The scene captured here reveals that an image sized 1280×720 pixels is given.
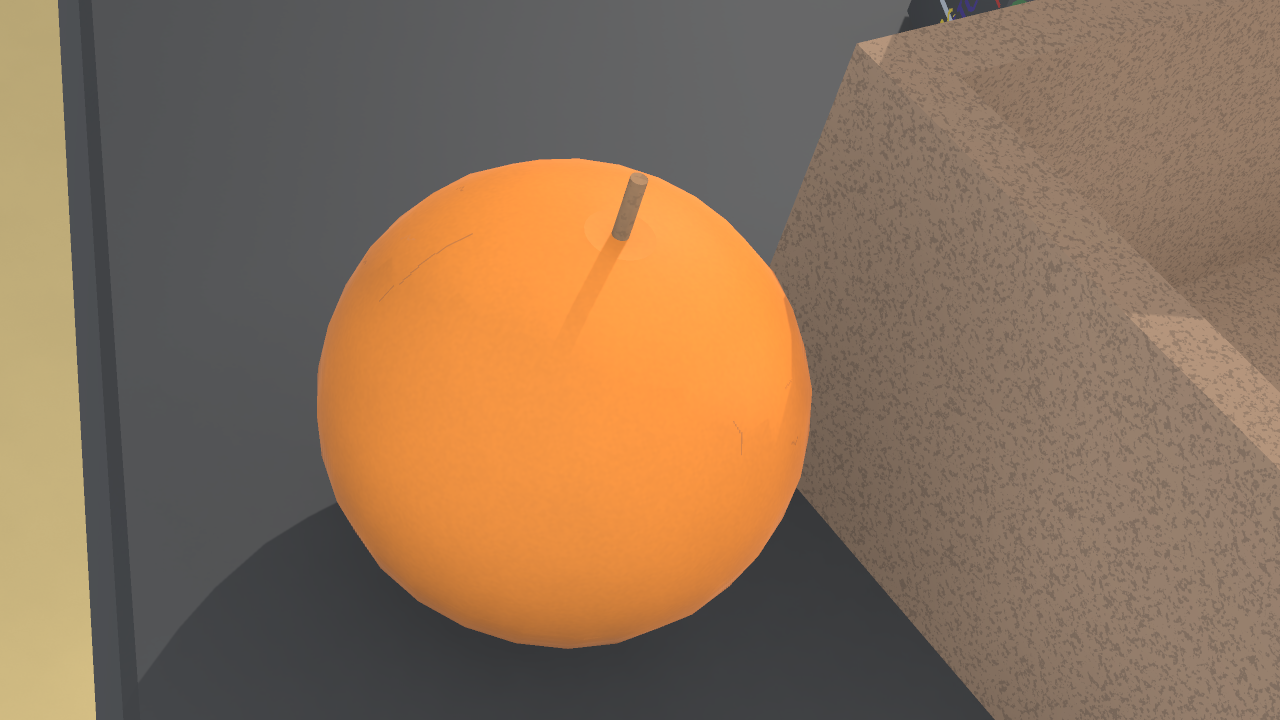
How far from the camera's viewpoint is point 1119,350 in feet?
1.162

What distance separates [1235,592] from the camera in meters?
0.348

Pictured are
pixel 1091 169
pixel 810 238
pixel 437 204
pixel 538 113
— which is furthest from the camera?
pixel 538 113

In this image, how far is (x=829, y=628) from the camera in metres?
0.400

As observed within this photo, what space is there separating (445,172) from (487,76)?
0.100 ft

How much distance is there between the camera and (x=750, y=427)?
0.349m

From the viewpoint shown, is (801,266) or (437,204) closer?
(437,204)

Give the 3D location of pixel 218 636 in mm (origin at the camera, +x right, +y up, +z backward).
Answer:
(-60, -39, -369)

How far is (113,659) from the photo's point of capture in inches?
14.59

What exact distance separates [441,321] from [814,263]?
0.080 metres

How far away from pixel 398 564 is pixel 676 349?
0.165 ft

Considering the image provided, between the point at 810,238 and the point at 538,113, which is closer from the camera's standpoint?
the point at 810,238

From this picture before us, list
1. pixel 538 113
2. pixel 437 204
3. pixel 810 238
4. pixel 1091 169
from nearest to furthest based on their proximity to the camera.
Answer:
pixel 437 204, pixel 810 238, pixel 1091 169, pixel 538 113

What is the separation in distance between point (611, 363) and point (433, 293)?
0.087 feet

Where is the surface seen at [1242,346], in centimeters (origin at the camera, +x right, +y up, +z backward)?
(11.0, 0.2, -47.3)

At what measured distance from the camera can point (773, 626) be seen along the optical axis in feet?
1.304

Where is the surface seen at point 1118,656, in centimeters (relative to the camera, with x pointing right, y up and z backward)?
(6.8, -4.2, -37.0)

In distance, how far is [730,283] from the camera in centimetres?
35.5

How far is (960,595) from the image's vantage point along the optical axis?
0.394 metres

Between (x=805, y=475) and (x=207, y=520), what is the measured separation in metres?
0.097

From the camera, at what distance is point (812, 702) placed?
15.29 inches

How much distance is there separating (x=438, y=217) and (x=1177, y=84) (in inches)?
5.39
